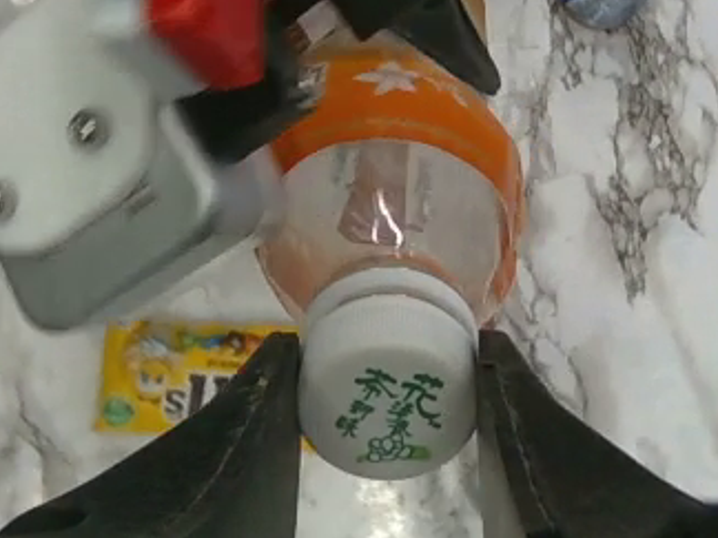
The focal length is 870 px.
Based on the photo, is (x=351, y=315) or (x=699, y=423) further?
(x=699, y=423)

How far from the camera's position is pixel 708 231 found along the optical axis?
0.47 meters

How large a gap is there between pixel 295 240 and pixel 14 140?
2.15 inches

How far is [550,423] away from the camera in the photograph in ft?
0.33

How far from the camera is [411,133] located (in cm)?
17.3

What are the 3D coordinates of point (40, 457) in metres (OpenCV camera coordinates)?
(-0.152, 0.090, 0.434)

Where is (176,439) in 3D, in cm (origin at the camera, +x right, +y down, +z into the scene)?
(-2.0, 1.9, 10.0)

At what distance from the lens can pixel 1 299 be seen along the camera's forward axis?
0.44 metres

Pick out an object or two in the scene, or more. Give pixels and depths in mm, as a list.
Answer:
- white cap [386, 397]: 138 mm

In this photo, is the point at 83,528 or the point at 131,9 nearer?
the point at 83,528

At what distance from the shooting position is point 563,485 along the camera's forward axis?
0.08 meters

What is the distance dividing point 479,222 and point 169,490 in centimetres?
10.2

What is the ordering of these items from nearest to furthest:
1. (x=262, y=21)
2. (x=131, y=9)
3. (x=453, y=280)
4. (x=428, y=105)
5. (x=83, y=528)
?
(x=83, y=528)
(x=131, y=9)
(x=262, y=21)
(x=453, y=280)
(x=428, y=105)

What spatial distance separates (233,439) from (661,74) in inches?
17.35

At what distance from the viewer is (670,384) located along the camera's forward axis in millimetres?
463

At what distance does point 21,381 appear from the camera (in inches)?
17.19

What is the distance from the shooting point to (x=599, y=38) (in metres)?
0.48

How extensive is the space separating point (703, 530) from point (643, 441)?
17.65 inches
